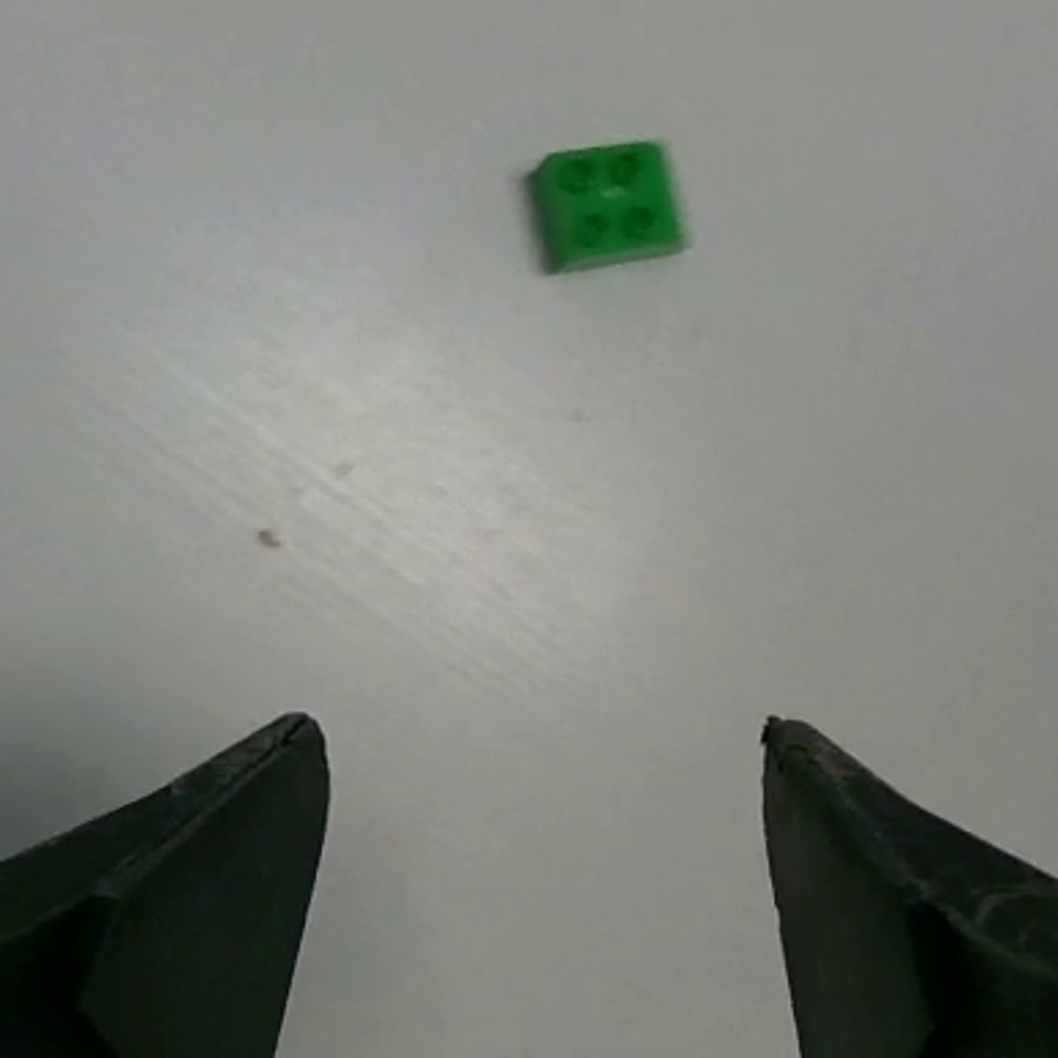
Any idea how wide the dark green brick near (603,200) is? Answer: I'd put it at 4.4 cm.
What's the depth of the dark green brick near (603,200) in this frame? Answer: Depth: 32.1 cm.
